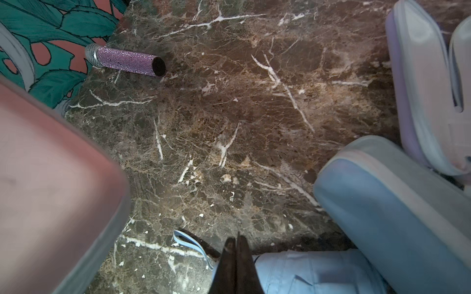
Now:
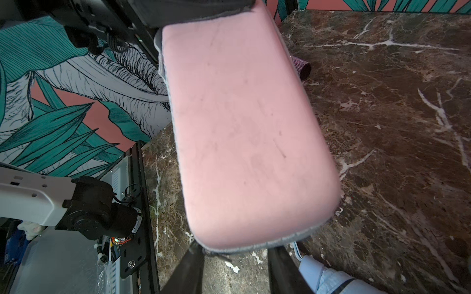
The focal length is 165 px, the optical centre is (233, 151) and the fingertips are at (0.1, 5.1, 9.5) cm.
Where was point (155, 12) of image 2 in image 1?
out of view
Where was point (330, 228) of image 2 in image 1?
[230, 217]
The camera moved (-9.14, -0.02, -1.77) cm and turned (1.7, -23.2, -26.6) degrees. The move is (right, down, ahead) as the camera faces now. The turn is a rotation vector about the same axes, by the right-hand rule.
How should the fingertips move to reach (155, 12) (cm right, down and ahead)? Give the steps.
Same point in image 1: out of view, so can't triangulate
Depth ≈ 11.0 cm
Right of the camera ≈ -5.2 cm
Down from the camera ≈ -8.6 cm
Offset = (right, down, depth) − fingertips = (-5.2, -8.6, 11.0) − (0.1, 5.1, 9.5) = (-5.3, -13.7, 1.5) cm
Is that point where the fingertips would close? no
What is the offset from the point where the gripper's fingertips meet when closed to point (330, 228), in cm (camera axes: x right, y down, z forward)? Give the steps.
Same point in image 1: (230, 217)
Lens distortion: small
With the camera's turn undone = (230, 217) rotated by (-1.7, 23.2, 26.6) degrees = (264, 232)
Shift in x = 264 − 330 = -66 px
Pixels from centre = 264 − 233 = 31 px
Depth = (focal length × move right − pixels from centre × move ahead) / shift = (165 × (-9.14) − 31 × (-1.77)) / (-66) = (-1508.1 − (-54.87)) / (-66) = -1453.23 / (-66) = 22.0 cm
Right of the camera ≈ 12.9 cm
Down from the camera ≈ 9.7 cm
Offset = (right, down, depth) − fingertips = (12.9, 9.7, 22.0) − (0.1, 5.1, 9.5) = (12.8, 4.6, 12.5) cm
Is that point where the fingertips would close? no
